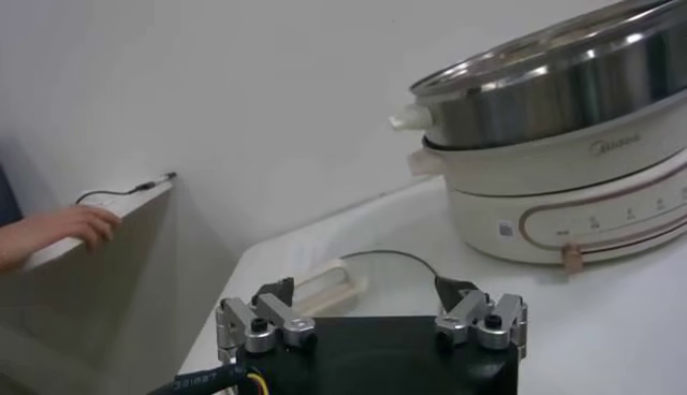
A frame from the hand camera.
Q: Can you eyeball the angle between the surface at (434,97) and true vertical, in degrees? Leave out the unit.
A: 2
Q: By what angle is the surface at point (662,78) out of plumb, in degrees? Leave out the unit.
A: 2
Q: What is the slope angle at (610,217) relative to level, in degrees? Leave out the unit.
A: 88
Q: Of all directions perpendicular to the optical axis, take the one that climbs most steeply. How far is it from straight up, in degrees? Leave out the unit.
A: 16
